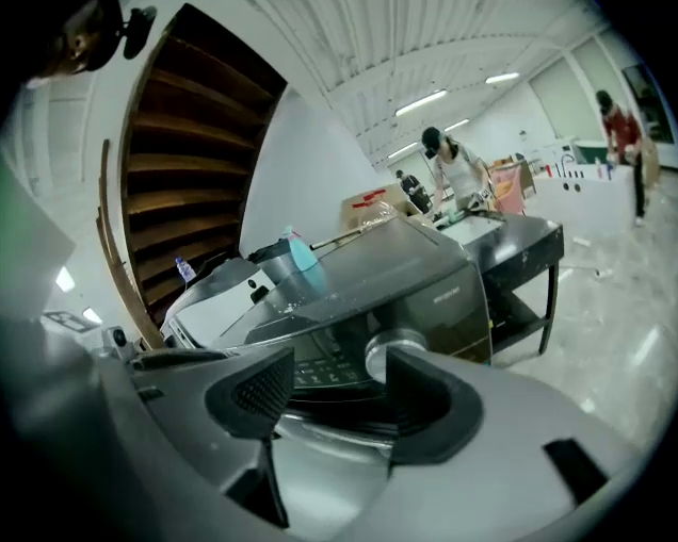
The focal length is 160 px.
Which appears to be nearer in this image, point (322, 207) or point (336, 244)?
point (336, 244)

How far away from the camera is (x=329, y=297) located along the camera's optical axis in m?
0.223

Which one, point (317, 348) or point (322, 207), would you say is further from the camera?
point (322, 207)

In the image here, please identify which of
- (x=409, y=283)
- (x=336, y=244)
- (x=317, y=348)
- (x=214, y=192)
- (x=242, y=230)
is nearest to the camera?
(x=409, y=283)

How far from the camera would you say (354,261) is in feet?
1.093

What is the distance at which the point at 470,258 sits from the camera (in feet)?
0.394

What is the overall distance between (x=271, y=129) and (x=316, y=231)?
1.188 meters

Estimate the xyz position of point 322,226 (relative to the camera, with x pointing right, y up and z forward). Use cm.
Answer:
(-17.1, 46.3, 162.6)

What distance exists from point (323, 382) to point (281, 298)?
24.4cm

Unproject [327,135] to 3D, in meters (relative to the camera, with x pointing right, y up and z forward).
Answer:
(-0.109, 1.336, 1.308)

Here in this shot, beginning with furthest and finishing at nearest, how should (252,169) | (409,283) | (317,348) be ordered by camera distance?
(252,169), (317,348), (409,283)

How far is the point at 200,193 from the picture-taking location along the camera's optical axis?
1071 millimetres

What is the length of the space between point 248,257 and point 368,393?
1.308 m

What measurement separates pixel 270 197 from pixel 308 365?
1.781 meters

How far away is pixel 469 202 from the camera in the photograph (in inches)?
37.01

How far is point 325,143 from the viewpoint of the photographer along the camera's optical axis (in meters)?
1.335

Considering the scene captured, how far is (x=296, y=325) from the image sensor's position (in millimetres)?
198

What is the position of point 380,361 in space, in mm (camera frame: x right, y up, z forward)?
(40, -88, 143)

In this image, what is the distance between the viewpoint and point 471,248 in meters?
0.612

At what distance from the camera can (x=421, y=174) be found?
5424 millimetres

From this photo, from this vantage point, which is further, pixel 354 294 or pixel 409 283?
pixel 354 294

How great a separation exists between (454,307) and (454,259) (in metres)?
0.045

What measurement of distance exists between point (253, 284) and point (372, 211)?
751mm
